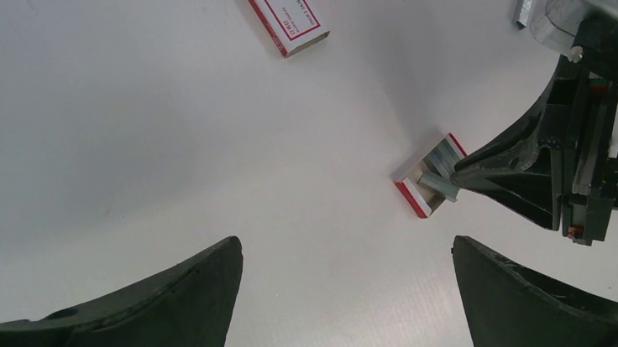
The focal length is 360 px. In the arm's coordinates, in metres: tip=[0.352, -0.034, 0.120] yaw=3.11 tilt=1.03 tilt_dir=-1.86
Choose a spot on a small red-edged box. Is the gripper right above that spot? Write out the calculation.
Small red-edged box: pixel (295, 25)
Where the gripper would land: (287, 243)
Gap right in the image ≈ 0.001 m
Gap up in the image ≈ 0.151 m
Image right, in the arm's axes = (cos(yaw), sin(yaw)) = (cos(3.11), sin(3.11)) = (-1.000, 0.032)
Image up, in the arm's axes = (-sin(yaw), cos(yaw)) = (-0.032, -1.000)
Move = gap right * image right + gap up * image up = 0.001 * (-1.000, 0.032) + 0.151 * (-0.032, -1.000) = (-0.006, -0.151) m
Goal = tip + move = (0.352, -0.034) + (-0.006, -0.151) = (0.346, -0.185) m
Length of the move = sqrt((-0.006)^2 + (-0.151)^2) = 0.151 m
Lined up (within 0.02 m)? 0.151 >= 0.02, so no
